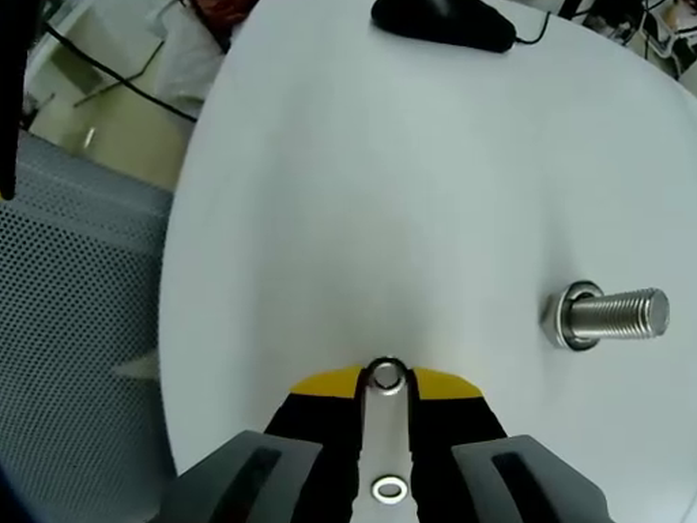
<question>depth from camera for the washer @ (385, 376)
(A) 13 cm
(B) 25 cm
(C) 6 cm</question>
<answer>A</answer>
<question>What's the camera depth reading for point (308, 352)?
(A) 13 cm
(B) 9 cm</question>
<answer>A</answer>
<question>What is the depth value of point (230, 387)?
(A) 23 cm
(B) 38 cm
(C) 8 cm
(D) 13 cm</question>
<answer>D</answer>
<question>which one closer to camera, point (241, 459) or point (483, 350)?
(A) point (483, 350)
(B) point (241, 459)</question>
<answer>B</answer>
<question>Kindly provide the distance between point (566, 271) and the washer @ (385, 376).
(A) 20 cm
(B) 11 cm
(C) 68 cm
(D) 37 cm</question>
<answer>B</answer>
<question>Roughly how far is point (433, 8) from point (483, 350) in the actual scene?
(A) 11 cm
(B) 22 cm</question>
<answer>B</answer>
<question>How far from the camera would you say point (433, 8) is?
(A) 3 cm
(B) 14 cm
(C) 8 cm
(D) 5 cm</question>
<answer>B</answer>
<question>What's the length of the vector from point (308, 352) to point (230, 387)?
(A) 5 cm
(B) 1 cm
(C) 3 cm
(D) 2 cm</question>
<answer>A</answer>
